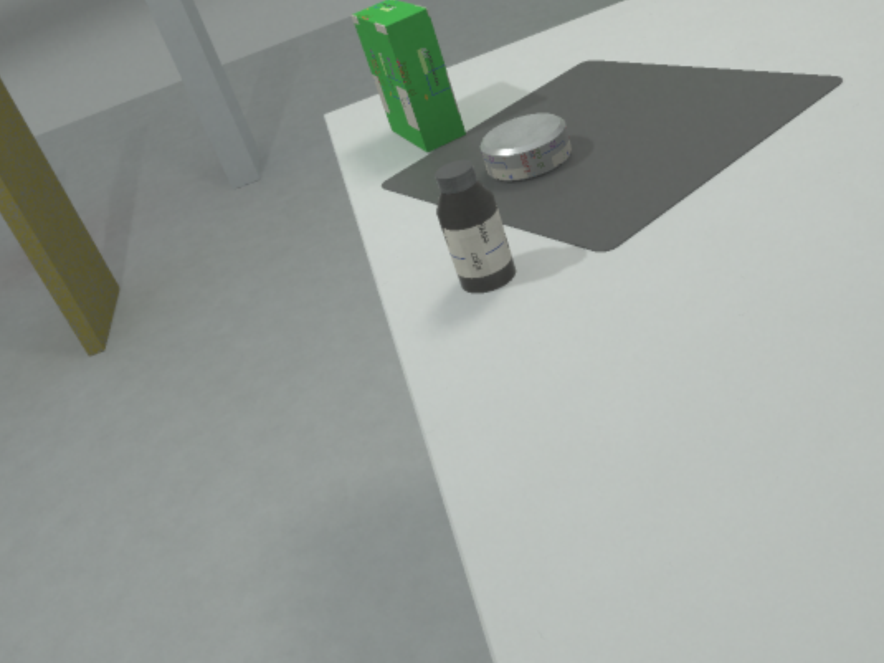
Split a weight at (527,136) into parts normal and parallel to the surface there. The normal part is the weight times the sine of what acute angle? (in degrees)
Roughly 89°.

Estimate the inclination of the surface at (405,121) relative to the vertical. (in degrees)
Roughly 0°.

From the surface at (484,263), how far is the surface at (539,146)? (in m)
Roughly 0.190 m.

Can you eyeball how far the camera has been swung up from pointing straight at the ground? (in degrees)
Roughly 58°.

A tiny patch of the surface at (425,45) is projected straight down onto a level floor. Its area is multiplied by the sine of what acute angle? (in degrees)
Roughly 0°.

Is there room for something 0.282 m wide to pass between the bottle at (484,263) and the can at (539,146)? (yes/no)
No.

